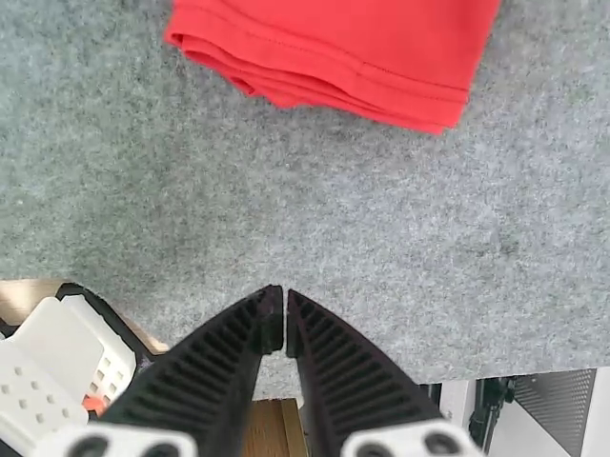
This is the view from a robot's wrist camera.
the spot at pixel (310, 190) depth estimate:
24.4 cm
the spot at pixel (82, 194) depth:
22.3 cm
distance from the spot at pixel (84, 228) to the spot at pixel (486, 76):
23.3 cm
the spot at pixel (392, 130) to the spot at pixel (502, 153) dist:
7.1 cm
the spot at pixel (392, 130) distance from viewpoint:
24.1 cm
